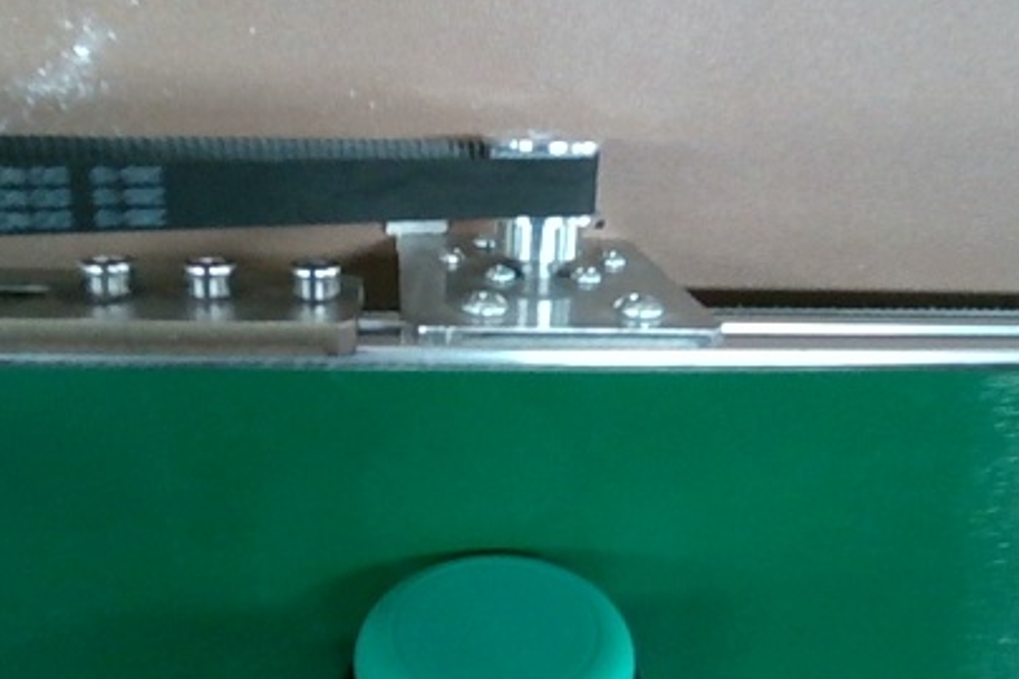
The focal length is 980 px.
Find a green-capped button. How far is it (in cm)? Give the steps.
Position in the image: (490, 660)
Opposite edges: (356, 660), (634, 660)
Size in the image = 634 − 356 = 278 px
Real size ≈ 3.8 cm
Distance from the camera = focal length × real size / size in the image = 980 × 3.8 / 278 = 13.4 cm
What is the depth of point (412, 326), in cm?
14.4
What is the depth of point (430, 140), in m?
0.180
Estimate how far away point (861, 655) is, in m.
0.172
